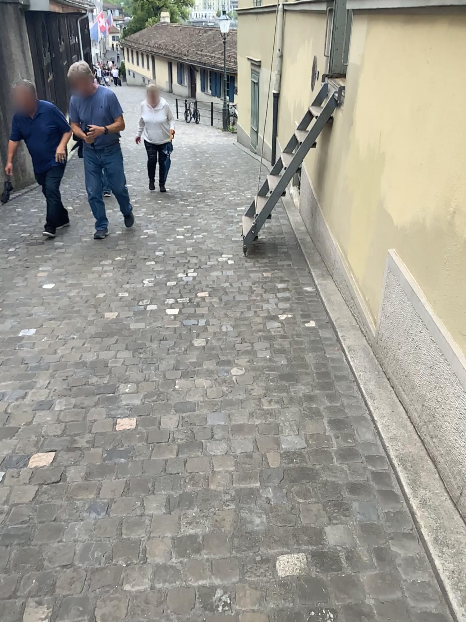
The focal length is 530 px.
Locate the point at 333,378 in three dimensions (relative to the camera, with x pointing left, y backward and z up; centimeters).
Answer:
(-53, -283, -35)

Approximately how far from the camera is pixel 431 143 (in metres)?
2.14

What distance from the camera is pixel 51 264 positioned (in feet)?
16.1

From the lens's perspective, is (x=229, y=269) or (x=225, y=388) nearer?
(x=225, y=388)

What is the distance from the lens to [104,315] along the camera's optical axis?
3705 mm

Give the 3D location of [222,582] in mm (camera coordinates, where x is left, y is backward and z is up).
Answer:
(32, -1632, -826)

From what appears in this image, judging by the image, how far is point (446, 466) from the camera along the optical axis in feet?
6.24

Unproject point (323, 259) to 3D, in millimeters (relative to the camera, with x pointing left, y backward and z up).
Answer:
(-768, -4551, 436)

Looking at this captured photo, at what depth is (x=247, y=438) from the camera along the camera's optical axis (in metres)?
2.33

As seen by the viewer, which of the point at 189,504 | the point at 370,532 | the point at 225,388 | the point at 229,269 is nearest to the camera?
the point at 370,532

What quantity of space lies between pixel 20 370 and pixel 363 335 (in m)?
1.95

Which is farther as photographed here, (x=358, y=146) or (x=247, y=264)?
(x=247, y=264)

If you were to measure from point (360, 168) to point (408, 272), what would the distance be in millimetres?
1298

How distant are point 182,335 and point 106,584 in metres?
1.84

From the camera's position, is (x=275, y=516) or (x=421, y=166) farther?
(x=421, y=166)

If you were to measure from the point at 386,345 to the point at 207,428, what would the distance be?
3.19 ft

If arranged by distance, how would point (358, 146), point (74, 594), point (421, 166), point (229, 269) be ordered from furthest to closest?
point (229, 269)
point (358, 146)
point (421, 166)
point (74, 594)

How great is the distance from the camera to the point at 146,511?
1.93 metres

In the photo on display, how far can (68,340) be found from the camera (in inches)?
131

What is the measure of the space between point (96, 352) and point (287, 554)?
181 centimetres

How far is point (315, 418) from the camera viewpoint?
2.48m

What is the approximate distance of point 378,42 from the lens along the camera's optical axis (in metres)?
3.04

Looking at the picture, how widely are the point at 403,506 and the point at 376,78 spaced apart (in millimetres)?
2386
